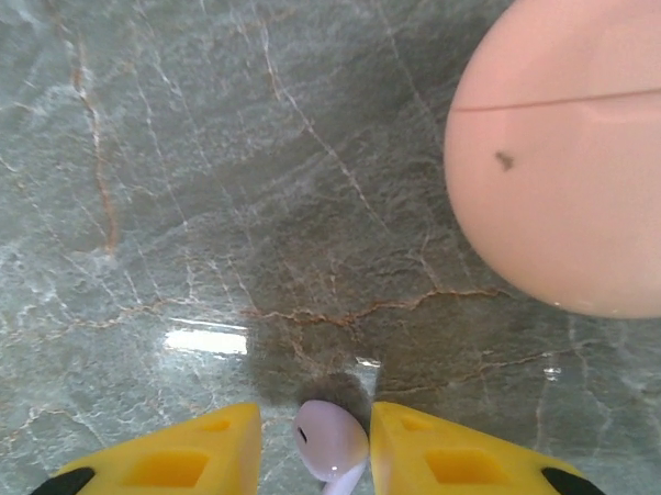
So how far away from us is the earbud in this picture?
~92 mm
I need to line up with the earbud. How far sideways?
right 3 mm
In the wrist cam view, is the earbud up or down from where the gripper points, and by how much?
down 2 mm
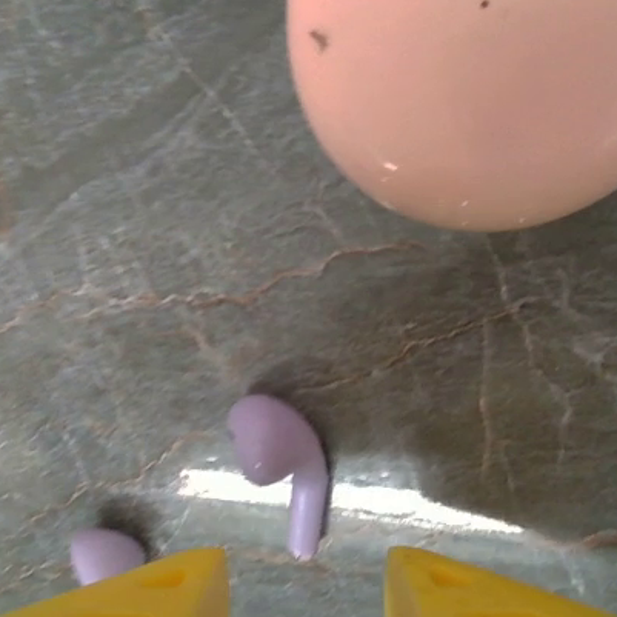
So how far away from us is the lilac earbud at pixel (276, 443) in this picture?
~102 mm
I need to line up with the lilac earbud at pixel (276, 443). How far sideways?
left 5 mm
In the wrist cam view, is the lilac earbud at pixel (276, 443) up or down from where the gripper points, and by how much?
up 13 mm
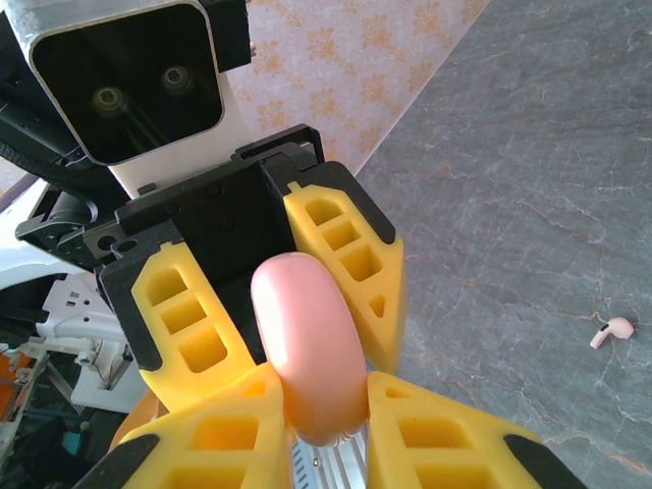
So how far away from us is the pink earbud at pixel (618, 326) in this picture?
~300 mm
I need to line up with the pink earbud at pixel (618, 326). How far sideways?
right 219 mm
